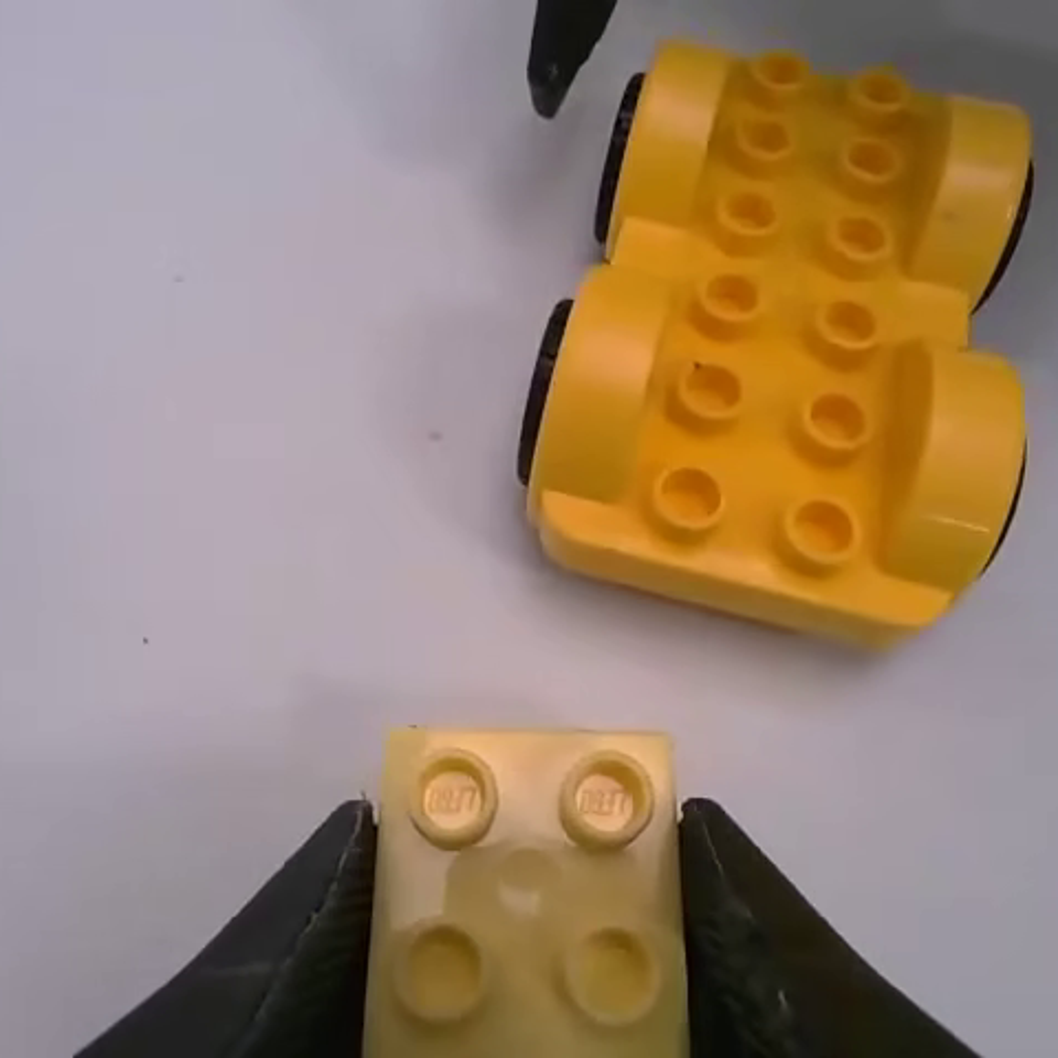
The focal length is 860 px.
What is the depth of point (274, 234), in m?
0.15
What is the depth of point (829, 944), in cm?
6.3
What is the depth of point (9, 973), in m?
0.10
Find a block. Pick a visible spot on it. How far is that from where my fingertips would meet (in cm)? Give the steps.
Where the fingertips would meet: pixel (519, 849), depth ≈ 9.5 cm
Block: pixel (527, 891), depth ≈ 8.8 cm
Forward = object depth - fingertip depth = 8.8 - 9.5 = -0.7 cm
Right of the fingertips ≈ 0.1 cm
Down from the fingertips ≈ 0.2 cm
Straight-line distance = sqrt(forward^2 + right^2 + down^2) = sqrt((-0.7)^2 + 0.1^2 + 0.2^2) = 0.7 cm
